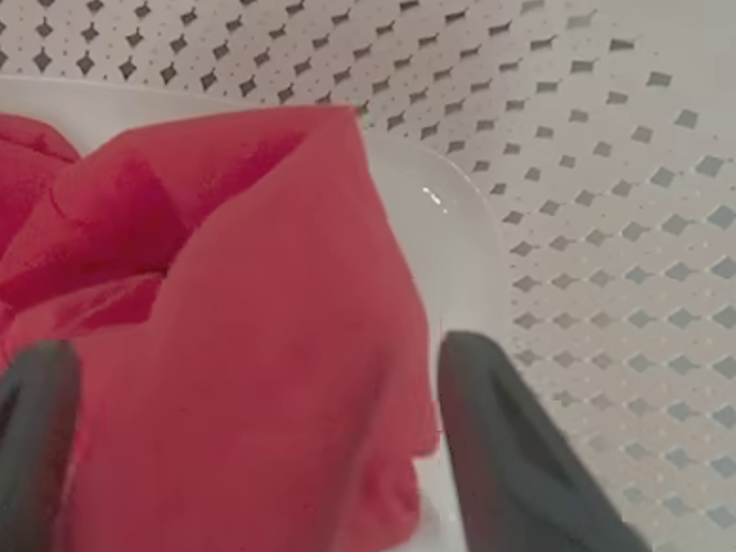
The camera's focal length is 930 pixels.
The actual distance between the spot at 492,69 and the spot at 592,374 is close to 80mm.
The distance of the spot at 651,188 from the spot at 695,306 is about 28mm.
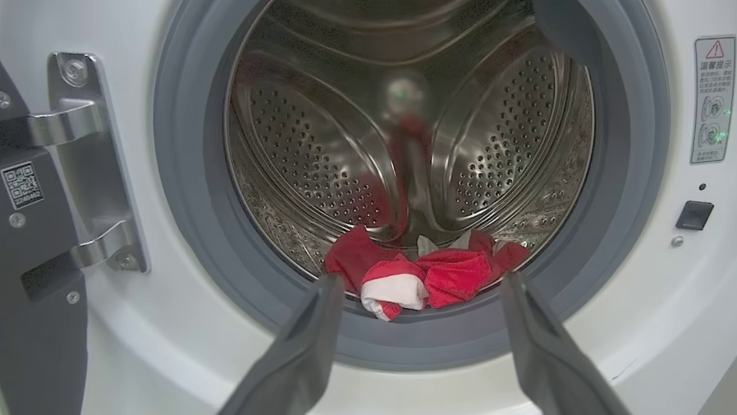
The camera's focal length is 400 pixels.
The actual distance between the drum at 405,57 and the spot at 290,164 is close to 240mm.
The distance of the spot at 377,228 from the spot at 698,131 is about 506mm.
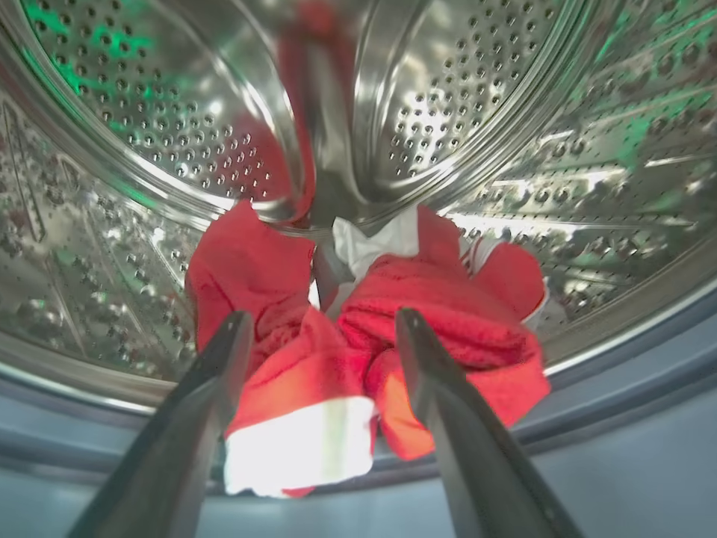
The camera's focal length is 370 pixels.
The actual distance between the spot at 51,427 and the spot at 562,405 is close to 208mm.
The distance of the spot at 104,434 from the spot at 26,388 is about 39mm.
